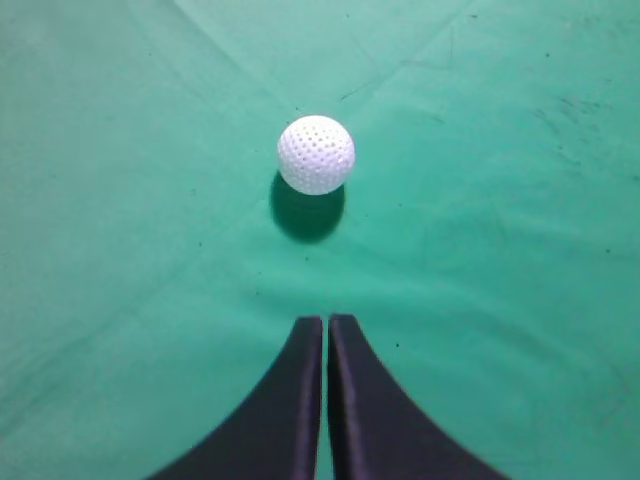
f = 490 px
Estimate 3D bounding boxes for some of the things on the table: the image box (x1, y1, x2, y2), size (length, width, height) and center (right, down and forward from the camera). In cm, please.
- white golf ball: [278, 115, 355, 195], [3.6, 3.6, 4.1], [-0.3, -3.9, 25.0] cm

